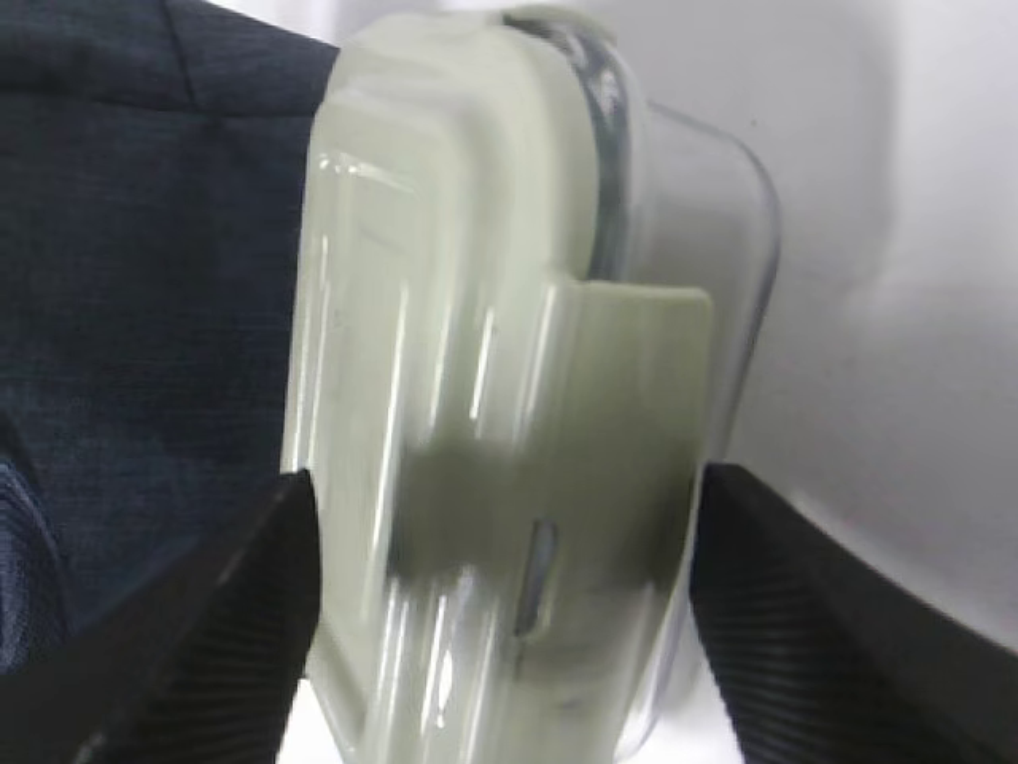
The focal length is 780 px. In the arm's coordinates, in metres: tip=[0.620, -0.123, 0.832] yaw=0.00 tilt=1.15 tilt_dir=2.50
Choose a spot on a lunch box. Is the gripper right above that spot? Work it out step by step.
Lunch box: pixel (462, 398)
Going straight down, the gripper lands at: (505, 516)
Offset right in the picture ≈ 0.006 m, ignoring height (the point only appears left of the landing spot because of the viewpoint)
Offset up in the picture ≈ 0.017 m
Picture right, in the arm's axes = (cos(yaw), sin(yaw)) = (cos(0.00), sin(0.00)) = (1.000, 0.000)
Picture up, in the arm's axes = (-sin(yaw), cos(yaw)) = (0.000, 1.000)
Move = offset right × picture right + offset up × picture up = 0.006 × (1.000, 0.000) + 0.017 × (0.000, 1.000) = (0.006, 0.017) m
New position = tip + move = (0.620, -0.123) + (0.006, 0.017) = (0.626, -0.106) m
Length of the move = √(0.006² + 0.017²) = 0.018 m
Lined up (within 0.02 m)? 0.018 < 0.02, so yes
